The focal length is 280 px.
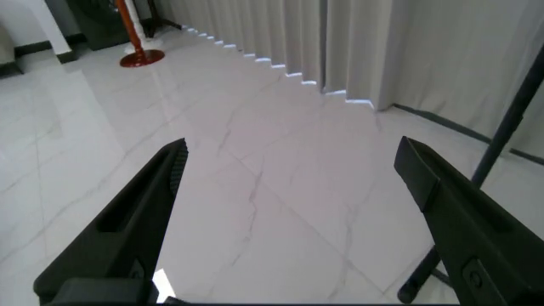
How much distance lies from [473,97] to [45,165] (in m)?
2.128

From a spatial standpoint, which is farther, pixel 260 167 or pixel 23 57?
pixel 23 57

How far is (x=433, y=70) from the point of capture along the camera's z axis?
1.333 metres

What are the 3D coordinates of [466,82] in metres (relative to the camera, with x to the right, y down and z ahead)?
(0.892, -0.328, 1.242)

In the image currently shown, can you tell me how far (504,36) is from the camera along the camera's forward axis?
3.451 feet

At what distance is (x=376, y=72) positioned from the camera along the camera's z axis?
1433 mm

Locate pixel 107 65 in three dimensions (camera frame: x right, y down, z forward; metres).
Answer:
(-1.517, -0.830, 2.543)

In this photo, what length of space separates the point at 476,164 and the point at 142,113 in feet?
5.979

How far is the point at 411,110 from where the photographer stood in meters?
1.486

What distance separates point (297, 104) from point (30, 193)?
141.0cm

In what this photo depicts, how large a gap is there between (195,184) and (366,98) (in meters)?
1.055

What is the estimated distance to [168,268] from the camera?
0.904 m

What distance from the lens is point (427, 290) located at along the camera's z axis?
789 millimetres

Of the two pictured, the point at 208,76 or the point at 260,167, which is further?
the point at 208,76

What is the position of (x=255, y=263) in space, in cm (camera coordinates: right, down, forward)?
(-4.9, 35.9, 89.8)

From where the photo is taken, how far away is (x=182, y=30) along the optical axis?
3182 mm

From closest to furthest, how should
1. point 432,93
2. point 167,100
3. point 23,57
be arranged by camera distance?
1. point 432,93
2. point 167,100
3. point 23,57

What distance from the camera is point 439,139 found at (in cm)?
129.5

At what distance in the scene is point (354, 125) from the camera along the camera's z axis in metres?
1.440

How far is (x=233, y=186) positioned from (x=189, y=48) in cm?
198.5

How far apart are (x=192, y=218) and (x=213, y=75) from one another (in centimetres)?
135.1

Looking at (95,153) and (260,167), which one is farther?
(95,153)

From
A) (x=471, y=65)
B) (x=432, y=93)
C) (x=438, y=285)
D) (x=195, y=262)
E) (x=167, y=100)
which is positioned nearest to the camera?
(x=438, y=285)
